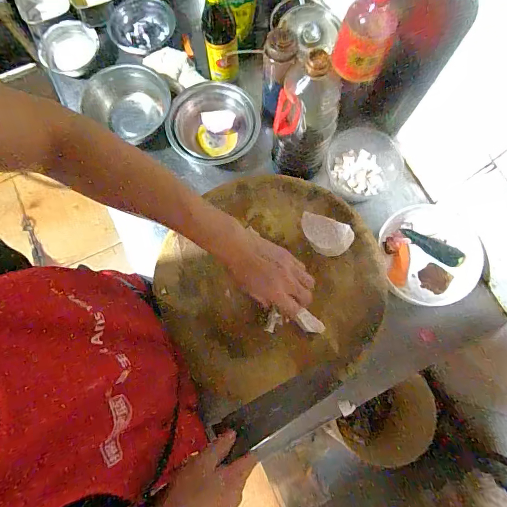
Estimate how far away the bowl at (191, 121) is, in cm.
74.2
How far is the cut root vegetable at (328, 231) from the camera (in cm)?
59.2
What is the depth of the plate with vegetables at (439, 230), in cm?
66.7
